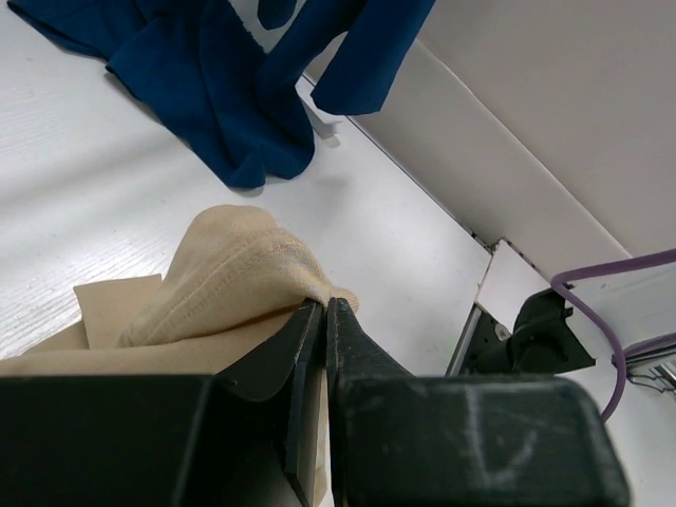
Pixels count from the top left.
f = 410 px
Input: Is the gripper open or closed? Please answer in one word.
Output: Closed
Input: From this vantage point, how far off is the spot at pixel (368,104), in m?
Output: About 0.492 meters from the camera.
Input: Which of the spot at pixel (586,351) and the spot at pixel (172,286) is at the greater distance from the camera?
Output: The spot at pixel (586,351) is deeper.
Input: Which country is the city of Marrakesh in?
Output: Morocco
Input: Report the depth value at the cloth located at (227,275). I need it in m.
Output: Somewhere near 0.146 meters.
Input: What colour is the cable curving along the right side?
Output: Purple
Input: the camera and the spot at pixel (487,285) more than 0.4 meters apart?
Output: yes
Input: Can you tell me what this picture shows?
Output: A robot's black gripper is pinching a beige cloth over a white surface, with a dark blue cloth nearby and a cable and some black equipment off to the right.
